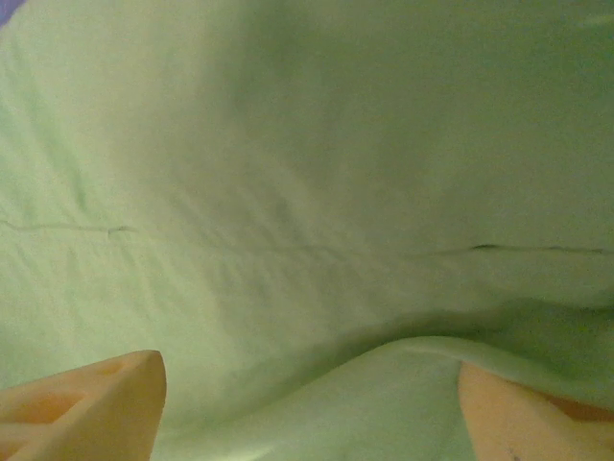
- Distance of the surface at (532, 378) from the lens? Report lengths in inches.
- 2.9 in.
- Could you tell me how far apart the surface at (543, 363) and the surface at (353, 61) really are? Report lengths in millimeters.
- 85 mm.
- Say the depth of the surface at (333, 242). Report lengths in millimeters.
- 123 mm.
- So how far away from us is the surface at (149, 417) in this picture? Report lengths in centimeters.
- 8.6 cm.
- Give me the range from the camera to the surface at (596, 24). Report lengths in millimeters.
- 74 mm.
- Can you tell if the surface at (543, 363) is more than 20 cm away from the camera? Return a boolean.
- False
